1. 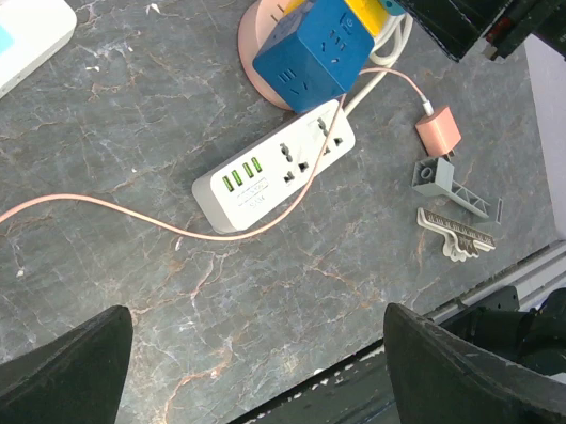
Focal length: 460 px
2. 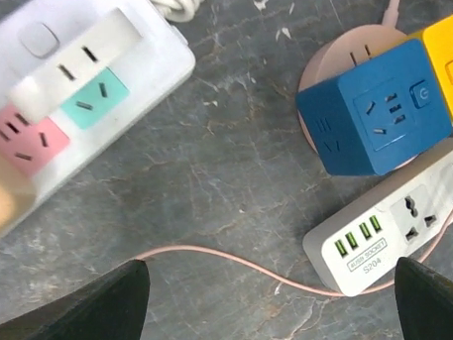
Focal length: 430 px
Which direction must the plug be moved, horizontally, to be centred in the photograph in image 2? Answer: Right.
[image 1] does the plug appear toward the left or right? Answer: Right.
